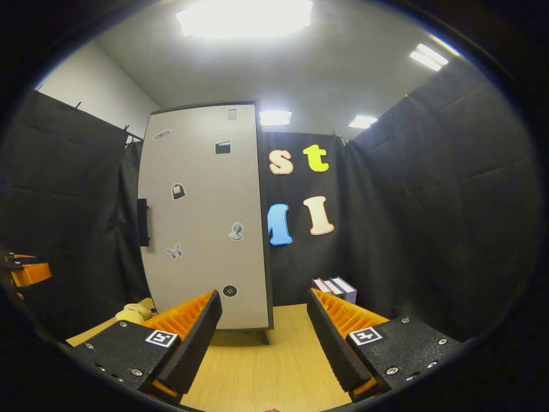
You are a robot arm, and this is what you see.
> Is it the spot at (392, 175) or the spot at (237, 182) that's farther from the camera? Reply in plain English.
Between the spot at (392, 175) and the spot at (237, 182), the one lying at greater depth is the spot at (392, 175).
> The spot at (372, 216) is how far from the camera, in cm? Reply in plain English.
The camera is separated from the spot at (372, 216) by 35.4 centimetres.
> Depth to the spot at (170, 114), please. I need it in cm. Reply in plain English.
The z-distance from the camera to the spot at (170, 114) is 15.6 centimetres.
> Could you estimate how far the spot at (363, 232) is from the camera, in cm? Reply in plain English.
From the viewpoint of this photo, the spot at (363, 232) is 36.6 centimetres away.
